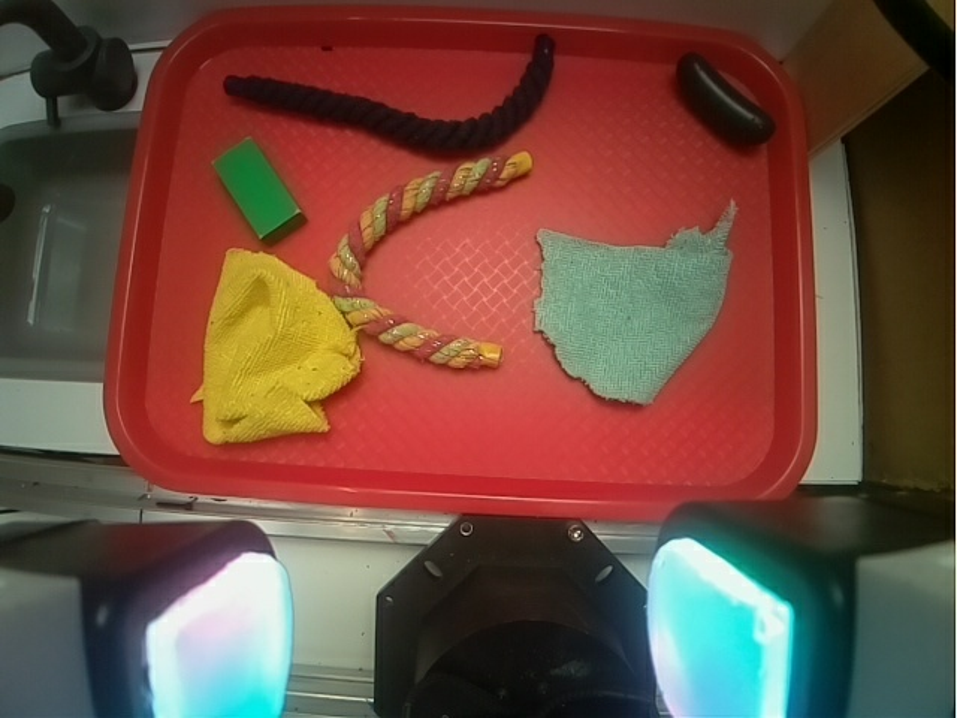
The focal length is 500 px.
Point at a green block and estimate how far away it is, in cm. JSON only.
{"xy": [257, 189], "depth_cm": 29.1}
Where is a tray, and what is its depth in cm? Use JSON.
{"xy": [778, 299], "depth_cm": 28.4}
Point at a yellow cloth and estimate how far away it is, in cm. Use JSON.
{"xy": [277, 349], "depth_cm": 27.5}
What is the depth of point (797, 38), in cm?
28.1
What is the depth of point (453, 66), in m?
0.308
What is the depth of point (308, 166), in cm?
30.5
